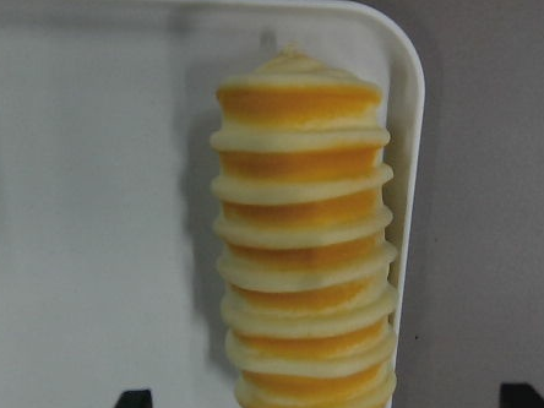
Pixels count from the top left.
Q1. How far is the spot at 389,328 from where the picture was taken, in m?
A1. About 0.215 m

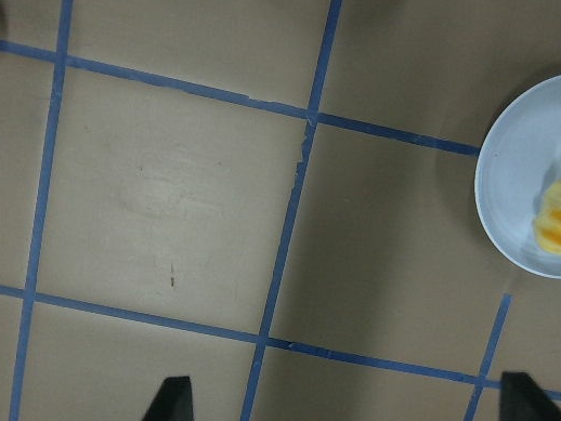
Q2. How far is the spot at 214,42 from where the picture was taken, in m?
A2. About 0.468 m

